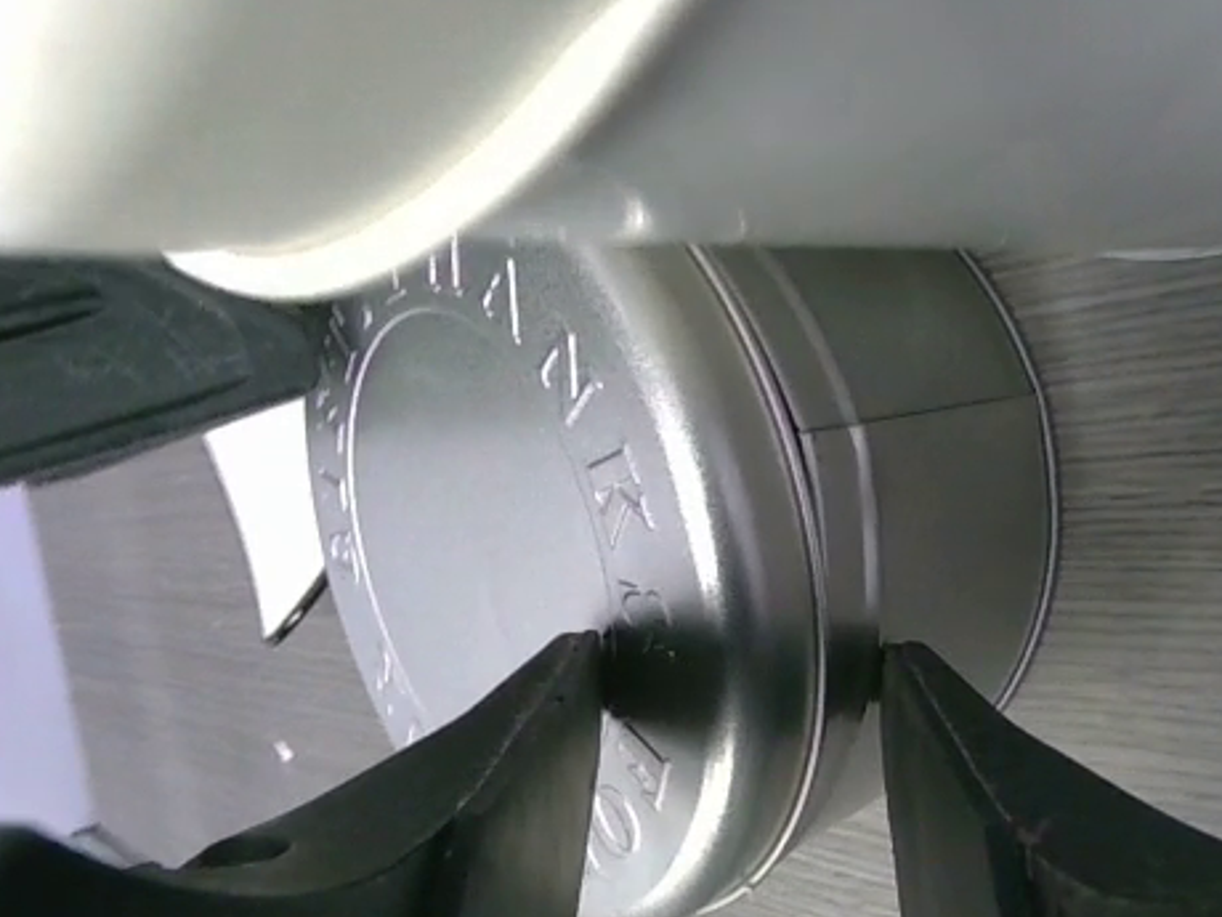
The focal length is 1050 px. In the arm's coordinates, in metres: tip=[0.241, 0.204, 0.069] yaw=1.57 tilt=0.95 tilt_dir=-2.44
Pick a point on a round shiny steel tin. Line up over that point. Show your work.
Round shiny steel tin: pixel (761, 463)
Going straight down, the gripper lands at: (740, 660)
Error right in the image ~ 0.011 m
Error up in the image ~ 0.030 m
Image right, in the arm's axes = (cos(yaw), sin(yaw)) = (cos(1.57), sin(1.57)) = (0.001, 1.000)
Image up, in the arm's axes = (-sin(yaw), cos(yaw)) = (-1.000, 0.001)
Move = error right * image right + error up * image up = 0.011 * (0.001, 1.000) + 0.030 * (-1.000, 0.001) = (-0.030, 0.011) m
New position = tip + move = (0.241, 0.204) + (-0.030, 0.011) = (0.211, 0.215) m
Length of the move = sqrt((-0.030)**2 + 0.011**2) = 0.032 m
Lined up already (within 0.02 m)? 0.032 >= 0.02, so no
